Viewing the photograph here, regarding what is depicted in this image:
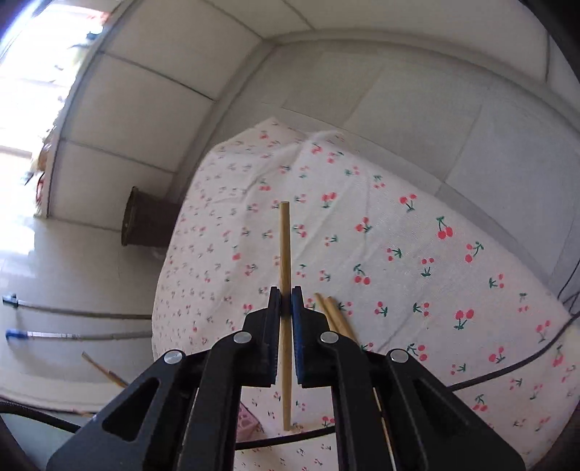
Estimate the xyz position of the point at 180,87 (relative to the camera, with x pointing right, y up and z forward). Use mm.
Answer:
(-461, 665, 727)

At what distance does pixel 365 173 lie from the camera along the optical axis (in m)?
0.184

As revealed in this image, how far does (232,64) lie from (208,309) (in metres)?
1.048

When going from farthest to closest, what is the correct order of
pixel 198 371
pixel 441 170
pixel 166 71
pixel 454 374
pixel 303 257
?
pixel 166 71 → pixel 441 170 → pixel 303 257 → pixel 454 374 → pixel 198 371

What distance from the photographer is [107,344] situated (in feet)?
1.607

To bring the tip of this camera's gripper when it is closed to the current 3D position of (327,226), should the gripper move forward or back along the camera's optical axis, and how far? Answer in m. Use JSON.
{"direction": "forward", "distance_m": 0.071}

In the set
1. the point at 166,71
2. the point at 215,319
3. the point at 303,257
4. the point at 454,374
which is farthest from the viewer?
the point at 166,71

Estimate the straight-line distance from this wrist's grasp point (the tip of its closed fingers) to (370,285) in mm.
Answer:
75

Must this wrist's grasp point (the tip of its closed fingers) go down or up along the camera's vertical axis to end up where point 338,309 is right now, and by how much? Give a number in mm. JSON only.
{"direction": "down", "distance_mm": 22}

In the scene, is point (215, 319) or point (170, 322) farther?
point (170, 322)

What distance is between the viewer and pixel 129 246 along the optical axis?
0.932 metres

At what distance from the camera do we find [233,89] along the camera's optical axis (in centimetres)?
88.1

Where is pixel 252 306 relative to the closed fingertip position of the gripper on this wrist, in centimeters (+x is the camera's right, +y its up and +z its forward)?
(-3.9, -4.0, 11.5)

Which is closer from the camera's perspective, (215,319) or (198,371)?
(198,371)

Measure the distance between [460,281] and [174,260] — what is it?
0.436 metres

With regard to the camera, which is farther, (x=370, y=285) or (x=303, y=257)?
(x=303, y=257)

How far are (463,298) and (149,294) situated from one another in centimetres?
99.8

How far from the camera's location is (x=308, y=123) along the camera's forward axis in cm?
59.4

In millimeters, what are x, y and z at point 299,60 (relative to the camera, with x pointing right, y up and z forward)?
(53, 715, 680)

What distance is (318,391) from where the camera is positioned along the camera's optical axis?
6.82 inches

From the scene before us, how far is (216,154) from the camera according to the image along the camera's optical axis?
0.344 meters

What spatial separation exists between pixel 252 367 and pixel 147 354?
76.0cm

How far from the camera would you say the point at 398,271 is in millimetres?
152

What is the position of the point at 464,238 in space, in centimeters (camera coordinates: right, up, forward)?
(12.7, 0.0, 12.1)

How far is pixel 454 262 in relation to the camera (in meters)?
0.124

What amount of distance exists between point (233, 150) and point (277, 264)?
0.685 ft

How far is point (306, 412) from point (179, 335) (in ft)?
0.896
